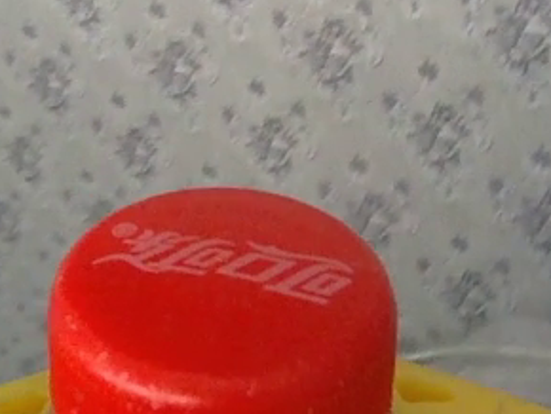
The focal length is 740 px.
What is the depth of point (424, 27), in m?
0.444
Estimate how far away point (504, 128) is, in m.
0.453
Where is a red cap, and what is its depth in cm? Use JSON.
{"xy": [221, 340], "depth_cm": 6.1}
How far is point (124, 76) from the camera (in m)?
0.553
